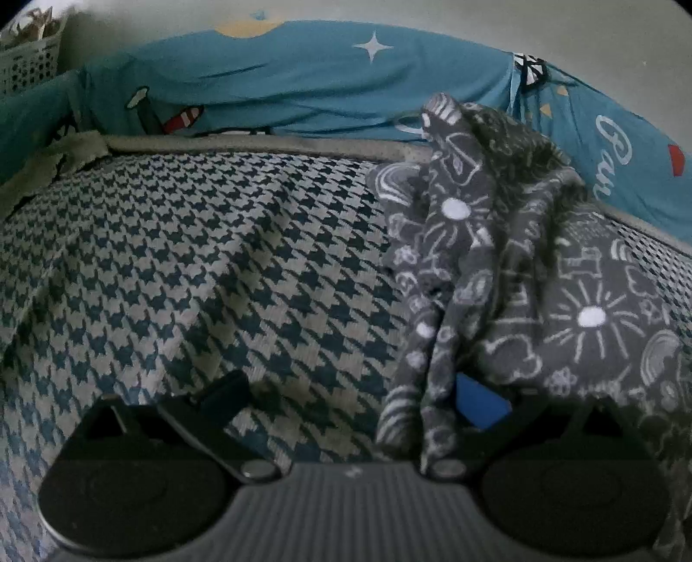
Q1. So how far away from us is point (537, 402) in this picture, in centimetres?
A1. 8.3 centimetres

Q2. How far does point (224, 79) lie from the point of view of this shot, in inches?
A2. 13.0 inches

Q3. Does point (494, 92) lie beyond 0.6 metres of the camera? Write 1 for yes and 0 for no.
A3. 0

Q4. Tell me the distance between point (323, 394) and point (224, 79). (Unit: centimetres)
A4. 41.1 centimetres

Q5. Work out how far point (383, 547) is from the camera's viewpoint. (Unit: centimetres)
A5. 4.2 centimetres

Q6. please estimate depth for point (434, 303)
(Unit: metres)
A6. 0.168 metres

